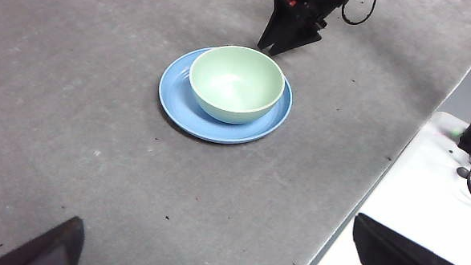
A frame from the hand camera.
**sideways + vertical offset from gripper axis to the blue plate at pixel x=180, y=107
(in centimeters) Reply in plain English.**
The gripper should go 5.9 cm to the left and 7.5 cm down.

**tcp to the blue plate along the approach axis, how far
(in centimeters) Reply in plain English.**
Roughly 41.5 cm.

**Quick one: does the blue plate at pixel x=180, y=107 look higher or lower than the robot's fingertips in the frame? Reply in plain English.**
The blue plate at pixel x=180, y=107 is higher in the frame.

